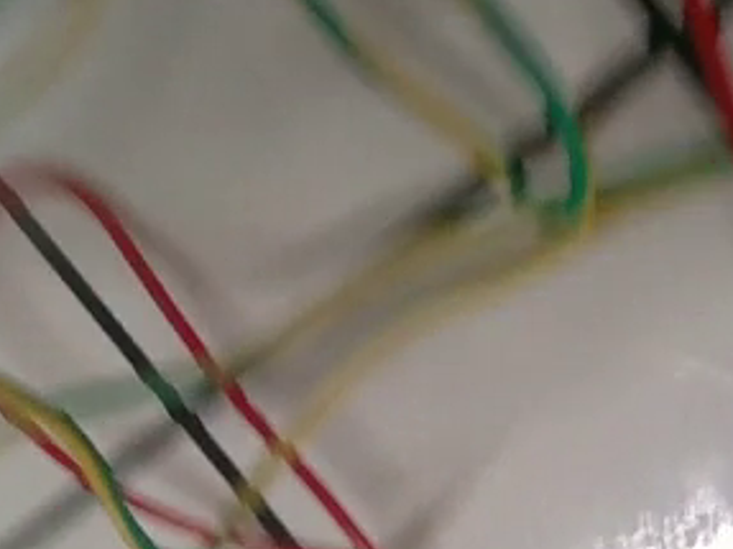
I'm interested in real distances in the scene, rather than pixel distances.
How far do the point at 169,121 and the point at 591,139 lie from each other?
0.066 meters

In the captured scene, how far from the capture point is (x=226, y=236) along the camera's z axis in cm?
16.7

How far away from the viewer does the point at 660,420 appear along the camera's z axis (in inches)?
6.09

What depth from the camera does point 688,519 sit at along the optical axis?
0.157 meters

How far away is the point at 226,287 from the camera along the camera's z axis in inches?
6.66

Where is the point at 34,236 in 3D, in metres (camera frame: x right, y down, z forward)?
(-0.059, -0.007, 0.177)

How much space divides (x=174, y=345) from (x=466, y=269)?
0.053 m

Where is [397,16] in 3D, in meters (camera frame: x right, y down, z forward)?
(0.004, -0.037, 0.151)

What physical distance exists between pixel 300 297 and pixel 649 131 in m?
0.059

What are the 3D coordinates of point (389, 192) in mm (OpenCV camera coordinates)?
(3, -12, 158)

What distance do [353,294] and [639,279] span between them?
0.044m

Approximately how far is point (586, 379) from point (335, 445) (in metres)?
0.044

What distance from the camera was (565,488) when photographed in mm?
162

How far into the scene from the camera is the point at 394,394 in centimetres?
16.6

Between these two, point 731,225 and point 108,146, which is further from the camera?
point 108,146

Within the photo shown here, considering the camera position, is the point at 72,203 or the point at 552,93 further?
the point at 72,203

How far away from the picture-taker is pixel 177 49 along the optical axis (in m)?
0.161

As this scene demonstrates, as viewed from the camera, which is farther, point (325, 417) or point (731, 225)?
point (325, 417)

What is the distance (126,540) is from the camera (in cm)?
18.9

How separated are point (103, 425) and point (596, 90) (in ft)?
0.339

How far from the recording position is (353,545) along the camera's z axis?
17.5 centimetres
